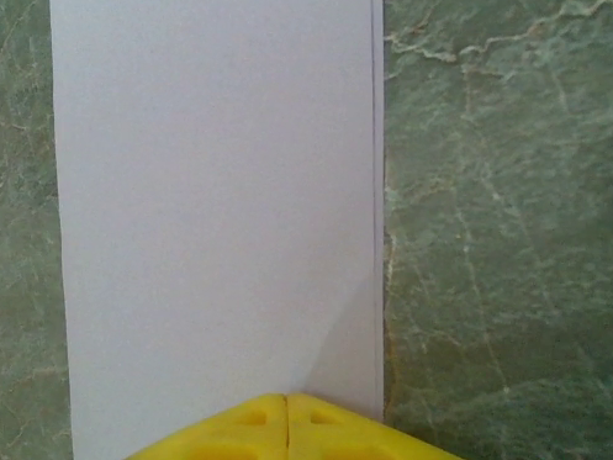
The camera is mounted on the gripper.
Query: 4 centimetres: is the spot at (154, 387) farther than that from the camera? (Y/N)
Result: Y
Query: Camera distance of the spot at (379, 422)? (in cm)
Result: Its depth is about 6.5 centimetres.
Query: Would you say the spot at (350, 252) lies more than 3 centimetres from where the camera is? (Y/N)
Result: Y
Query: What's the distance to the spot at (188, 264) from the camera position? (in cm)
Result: 8.3 centimetres.
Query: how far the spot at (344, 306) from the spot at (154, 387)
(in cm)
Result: It comes to 4.8 centimetres.
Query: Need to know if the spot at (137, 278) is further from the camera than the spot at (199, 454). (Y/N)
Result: Y
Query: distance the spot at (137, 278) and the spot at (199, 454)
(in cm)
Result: Around 4.1 centimetres.
